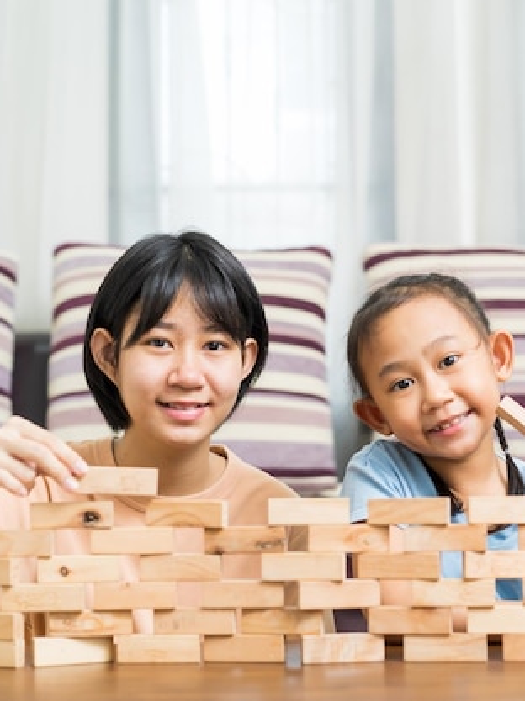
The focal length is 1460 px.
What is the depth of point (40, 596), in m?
0.978
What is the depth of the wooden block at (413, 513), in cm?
99.0
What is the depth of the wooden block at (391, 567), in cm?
98.7
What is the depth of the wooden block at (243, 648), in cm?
98.5
